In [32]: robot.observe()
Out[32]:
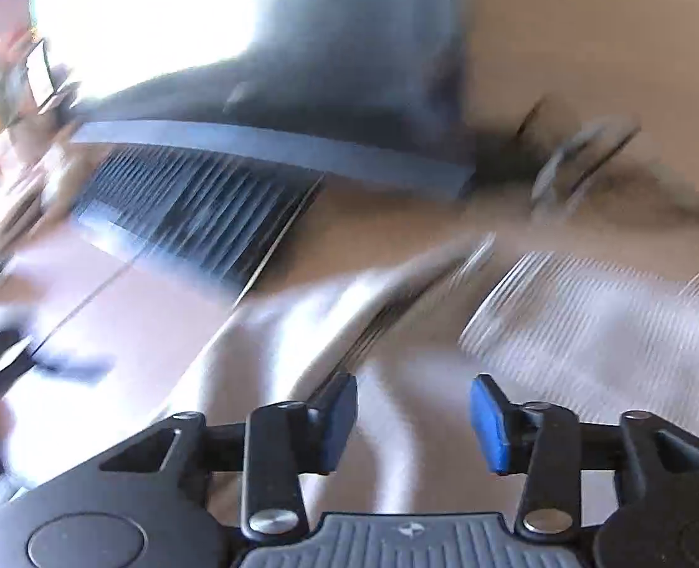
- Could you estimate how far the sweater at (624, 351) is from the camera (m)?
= 0.245
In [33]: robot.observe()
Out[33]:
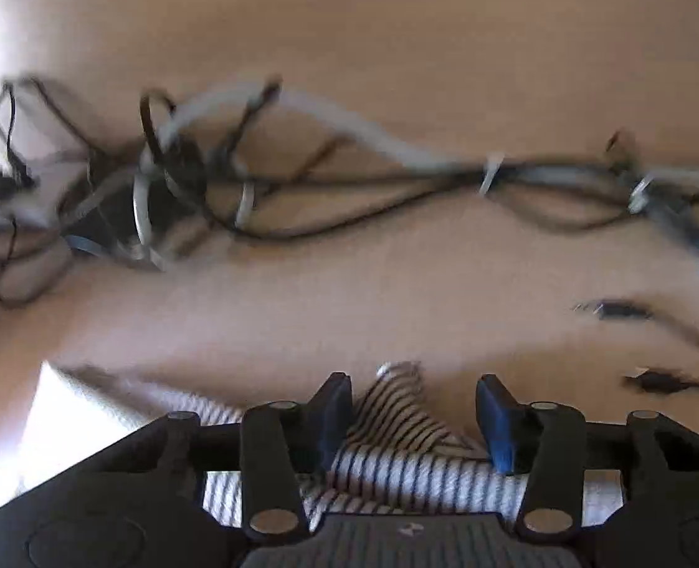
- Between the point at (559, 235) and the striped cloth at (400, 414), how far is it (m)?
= 0.119
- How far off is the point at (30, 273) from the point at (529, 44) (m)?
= 0.363
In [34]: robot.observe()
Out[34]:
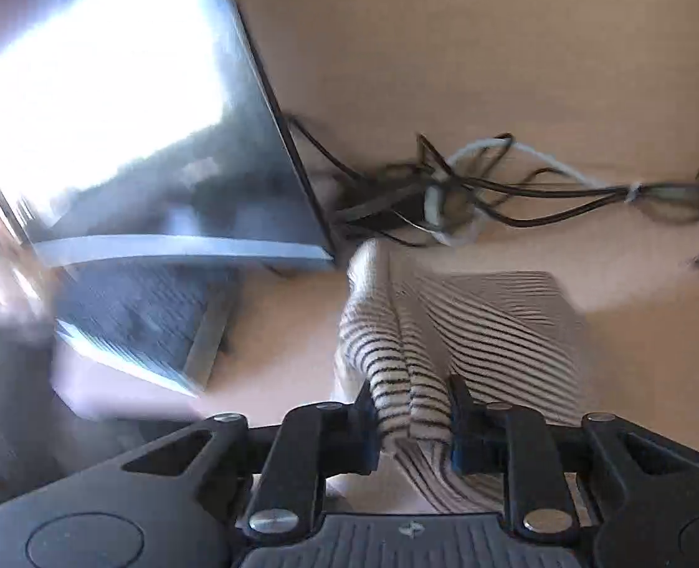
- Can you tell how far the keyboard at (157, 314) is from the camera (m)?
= 0.476
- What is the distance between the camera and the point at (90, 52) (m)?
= 0.311
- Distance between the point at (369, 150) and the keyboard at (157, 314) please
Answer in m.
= 0.285
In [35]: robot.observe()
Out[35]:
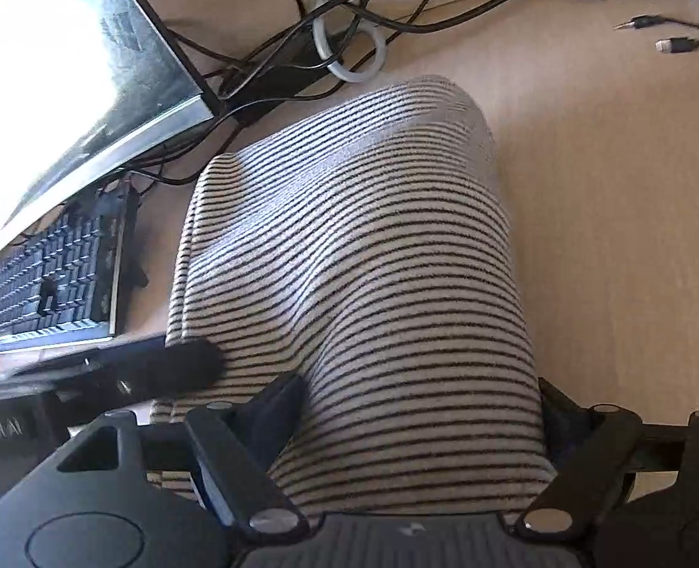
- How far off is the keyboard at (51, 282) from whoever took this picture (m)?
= 0.399
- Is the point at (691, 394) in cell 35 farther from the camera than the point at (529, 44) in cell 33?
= no
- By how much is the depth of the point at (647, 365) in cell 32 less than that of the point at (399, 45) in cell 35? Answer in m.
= 0.111
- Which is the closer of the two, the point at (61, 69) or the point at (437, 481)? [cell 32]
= point at (437, 481)
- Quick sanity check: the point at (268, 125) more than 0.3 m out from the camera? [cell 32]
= yes
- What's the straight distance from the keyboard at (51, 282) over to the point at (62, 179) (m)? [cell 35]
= 0.132
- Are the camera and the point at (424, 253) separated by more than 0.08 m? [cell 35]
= yes
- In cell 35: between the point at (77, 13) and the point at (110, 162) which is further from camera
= point at (110, 162)
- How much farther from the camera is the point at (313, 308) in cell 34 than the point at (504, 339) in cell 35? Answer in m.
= 0.315
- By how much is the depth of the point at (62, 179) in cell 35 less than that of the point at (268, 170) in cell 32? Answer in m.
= 0.148
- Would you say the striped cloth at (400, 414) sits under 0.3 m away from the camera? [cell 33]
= yes
